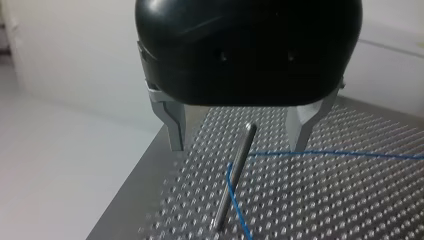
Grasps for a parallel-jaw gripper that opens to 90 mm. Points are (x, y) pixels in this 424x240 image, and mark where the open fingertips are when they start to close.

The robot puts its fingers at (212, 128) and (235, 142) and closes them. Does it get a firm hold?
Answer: No

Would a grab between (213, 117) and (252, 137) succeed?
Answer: No

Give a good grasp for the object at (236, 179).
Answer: [[233, 140], [255, 157]]

